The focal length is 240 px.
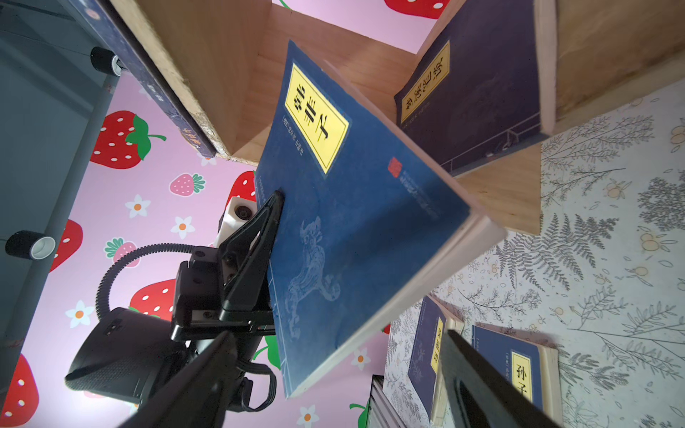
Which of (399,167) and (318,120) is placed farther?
(318,120)

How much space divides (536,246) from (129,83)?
42.95 inches

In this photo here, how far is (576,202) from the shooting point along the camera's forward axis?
300 mm

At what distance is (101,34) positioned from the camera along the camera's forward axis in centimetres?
11.7

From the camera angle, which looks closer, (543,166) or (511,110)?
(511,110)

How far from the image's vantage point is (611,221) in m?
0.263

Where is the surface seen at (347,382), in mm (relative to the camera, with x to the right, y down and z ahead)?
(29, 499, 743)

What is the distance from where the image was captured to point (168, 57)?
0.133 meters

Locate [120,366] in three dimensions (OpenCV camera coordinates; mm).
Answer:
(-158, 106, 174)

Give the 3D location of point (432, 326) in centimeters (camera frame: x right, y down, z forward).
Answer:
(19.9, 22.9, 50.4)

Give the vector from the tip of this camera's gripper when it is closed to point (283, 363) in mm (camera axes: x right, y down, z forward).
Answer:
(-31, 28, 35)

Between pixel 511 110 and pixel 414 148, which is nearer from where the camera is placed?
pixel 414 148

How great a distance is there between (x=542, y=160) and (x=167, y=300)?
0.904 metres

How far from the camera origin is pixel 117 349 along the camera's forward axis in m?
0.175

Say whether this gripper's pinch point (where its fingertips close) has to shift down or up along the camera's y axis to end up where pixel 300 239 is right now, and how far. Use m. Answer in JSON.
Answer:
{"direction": "up", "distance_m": 0.034}

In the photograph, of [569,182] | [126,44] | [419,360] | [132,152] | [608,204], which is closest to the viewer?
[126,44]

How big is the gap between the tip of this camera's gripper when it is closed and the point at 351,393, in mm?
805

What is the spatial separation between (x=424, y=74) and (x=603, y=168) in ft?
0.781

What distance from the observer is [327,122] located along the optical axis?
5.21 inches

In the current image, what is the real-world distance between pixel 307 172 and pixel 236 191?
683mm

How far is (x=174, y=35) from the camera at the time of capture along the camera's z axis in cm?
13.3

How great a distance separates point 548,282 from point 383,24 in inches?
19.86

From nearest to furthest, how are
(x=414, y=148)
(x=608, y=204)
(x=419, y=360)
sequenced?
(x=414, y=148)
(x=608, y=204)
(x=419, y=360)

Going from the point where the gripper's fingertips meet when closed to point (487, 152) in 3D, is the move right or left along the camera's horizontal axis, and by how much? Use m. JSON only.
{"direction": "right", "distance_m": 0.093}

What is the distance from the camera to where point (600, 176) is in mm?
280

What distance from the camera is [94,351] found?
0.558 feet

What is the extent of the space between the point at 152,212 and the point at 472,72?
836mm
